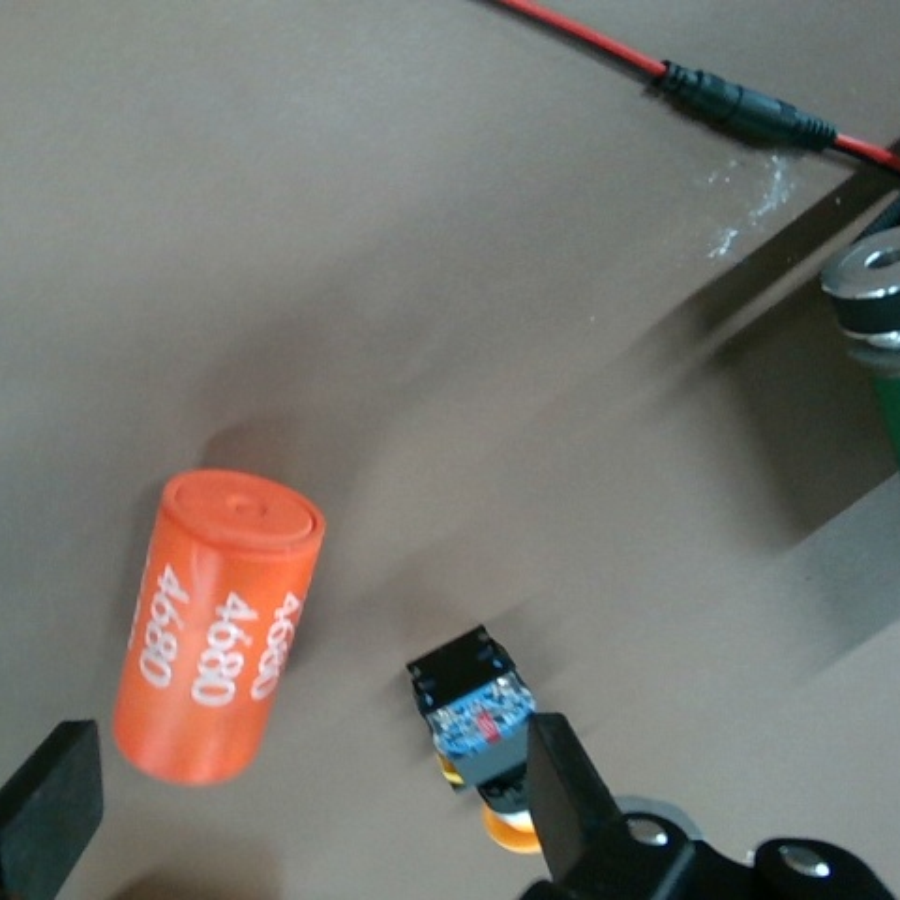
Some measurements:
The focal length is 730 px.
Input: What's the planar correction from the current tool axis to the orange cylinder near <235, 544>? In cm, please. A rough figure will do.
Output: 2 centimeters to the left / 4 centimeters up
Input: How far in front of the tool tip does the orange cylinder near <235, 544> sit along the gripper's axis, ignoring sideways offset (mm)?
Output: Roughly 26 millimeters
